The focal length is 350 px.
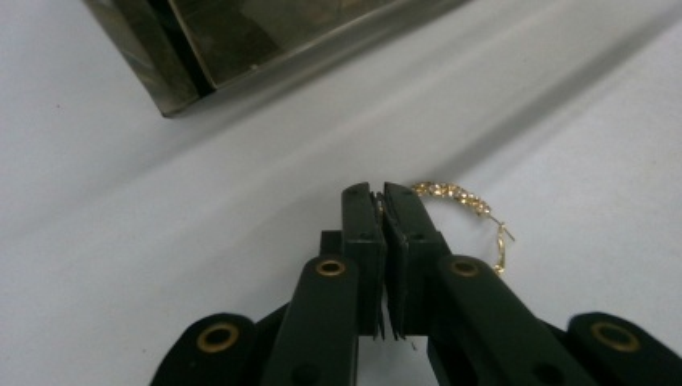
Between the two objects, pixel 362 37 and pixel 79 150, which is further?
pixel 362 37

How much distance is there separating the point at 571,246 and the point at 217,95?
0.144 meters

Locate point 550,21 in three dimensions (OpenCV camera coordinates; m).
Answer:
(0.100, -0.082, 0.164)

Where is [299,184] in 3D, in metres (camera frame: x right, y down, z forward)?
(-0.015, -0.003, 0.127)

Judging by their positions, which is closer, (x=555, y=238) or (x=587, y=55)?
(x=555, y=238)

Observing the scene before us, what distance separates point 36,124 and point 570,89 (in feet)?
0.719

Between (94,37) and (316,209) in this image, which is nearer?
(316,209)

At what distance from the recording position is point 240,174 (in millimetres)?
129

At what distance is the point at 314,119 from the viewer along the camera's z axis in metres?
0.140

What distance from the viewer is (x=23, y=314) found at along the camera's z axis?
10.7 centimetres

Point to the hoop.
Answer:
[462, 203]

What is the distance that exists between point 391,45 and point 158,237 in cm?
12.4

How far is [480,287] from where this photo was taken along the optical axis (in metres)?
0.066

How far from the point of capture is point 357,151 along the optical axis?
0.436ft

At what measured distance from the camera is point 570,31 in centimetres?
16.2

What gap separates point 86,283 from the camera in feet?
0.366

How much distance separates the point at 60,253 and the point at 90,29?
0.358 feet

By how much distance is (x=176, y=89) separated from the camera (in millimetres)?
128
